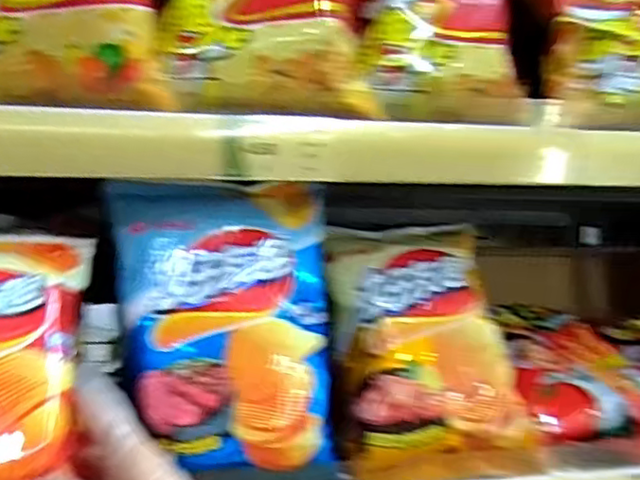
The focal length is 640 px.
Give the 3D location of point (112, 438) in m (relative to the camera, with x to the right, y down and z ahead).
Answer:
(-0.089, 0.085, 0.263)

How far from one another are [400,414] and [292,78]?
8.62 inches

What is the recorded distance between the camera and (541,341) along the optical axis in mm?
550

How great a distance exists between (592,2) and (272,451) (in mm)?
393

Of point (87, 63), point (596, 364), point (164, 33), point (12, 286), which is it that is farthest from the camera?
point (596, 364)

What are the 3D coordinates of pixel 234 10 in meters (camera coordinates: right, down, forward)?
(-0.054, -0.141, 0.403)

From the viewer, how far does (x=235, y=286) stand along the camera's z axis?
0.39m

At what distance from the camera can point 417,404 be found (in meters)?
0.41

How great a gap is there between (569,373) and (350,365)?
0.621ft

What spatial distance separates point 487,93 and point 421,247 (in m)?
0.11

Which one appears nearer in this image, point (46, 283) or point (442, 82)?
point (46, 283)

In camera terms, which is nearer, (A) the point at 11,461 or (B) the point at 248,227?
(A) the point at 11,461

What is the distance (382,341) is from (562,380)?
0.557ft

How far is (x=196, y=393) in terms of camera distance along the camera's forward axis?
358 mm

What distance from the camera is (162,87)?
38.0cm

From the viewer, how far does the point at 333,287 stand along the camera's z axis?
1.478 feet

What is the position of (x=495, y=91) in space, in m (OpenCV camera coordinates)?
(0.111, -0.095, 0.440)

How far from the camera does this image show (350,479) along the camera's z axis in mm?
395

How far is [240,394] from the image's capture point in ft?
1.20

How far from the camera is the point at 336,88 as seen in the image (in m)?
0.40

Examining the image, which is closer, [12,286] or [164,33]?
[12,286]

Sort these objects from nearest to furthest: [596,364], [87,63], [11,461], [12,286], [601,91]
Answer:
[11,461]
[12,286]
[87,63]
[601,91]
[596,364]

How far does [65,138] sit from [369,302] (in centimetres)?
22.0
